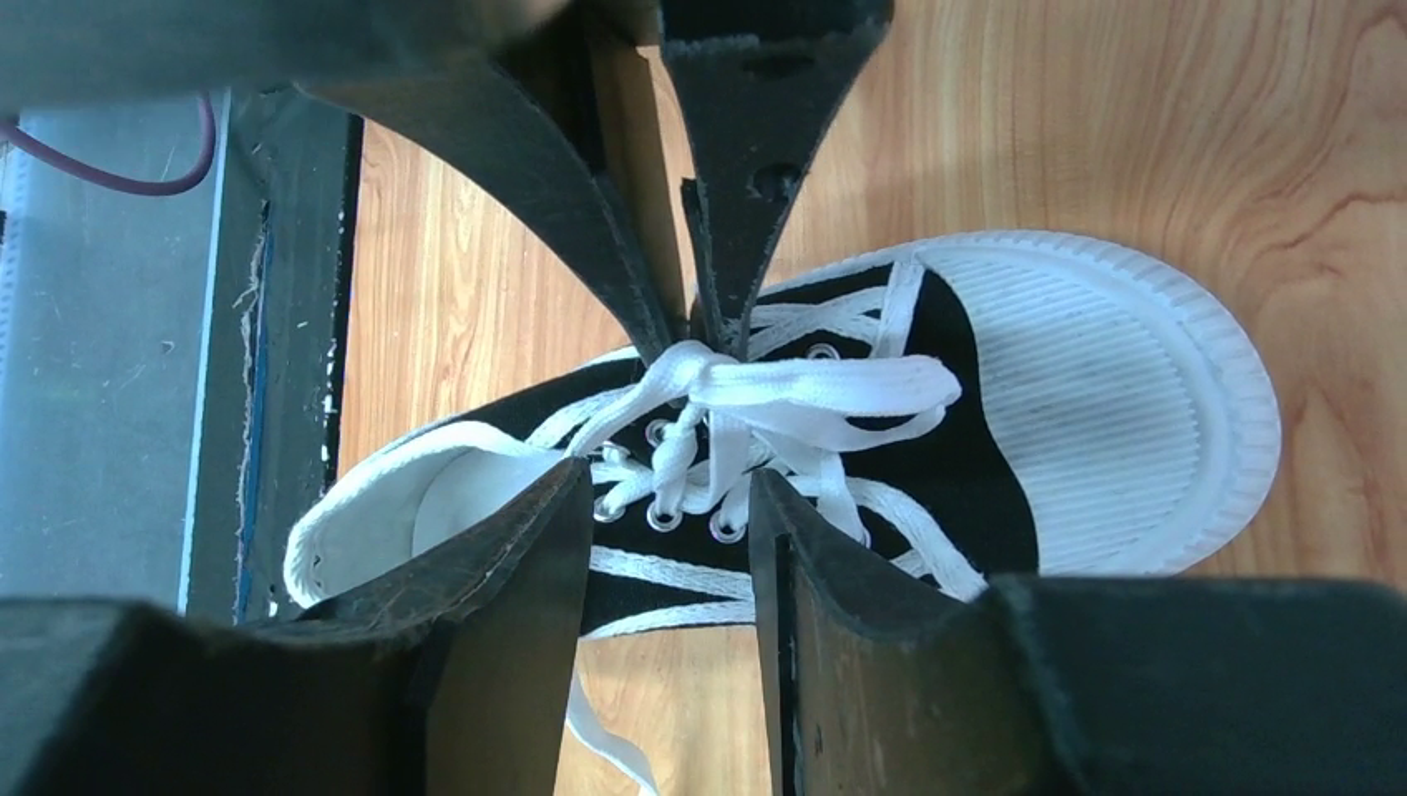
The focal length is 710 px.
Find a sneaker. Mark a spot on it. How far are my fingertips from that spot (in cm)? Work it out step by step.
Where the fingertips would meet: at (667, 480), depth ≈ 14.9 cm
Sneaker: at (999, 390), depth ≈ 14.8 cm
Ahead = object depth − fingertip depth = 14.8 − 14.9 = -0.1 cm
Right of the fingertips ≈ 6.9 cm
Down from the fingertips ≈ -1.9 cm
Total distance = √(ahead² + right² + down²) = √((-0.1)² + 6.9² + (-1.9)²) = 7.2 cm
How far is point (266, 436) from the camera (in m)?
0.371
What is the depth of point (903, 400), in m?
0.127
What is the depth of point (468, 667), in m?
0.070
